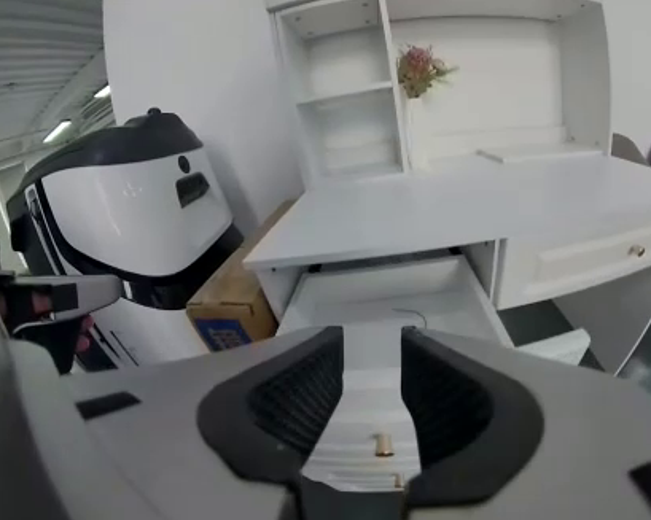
Work out how far the spot at pixel column 487, row 29 is from the camera's viewpoint. Use a full sentence.
Relative to the camera, the spot at pixel column 487, row 29 sits at a depth of 46.4 cm.
distance camera the spot at pixel column 320, row 96
Use a full sentence.
The camera is separated from the spot at pixel column 320, row 96 by 52.0 cm.
What depth does the camera see the spot at pixel column 374, row 193 at? Use a full sentence.
Seen from the camera, the spot at pixel column 374, row 193 lies at a depth of 52.8 cm.
At what distance from the camera does the spot at pixel column 475, row 329 appear? Use a full sentence.
The camera sees the spot at pixel column 475, row 329 at a depth of 34.9 cm.
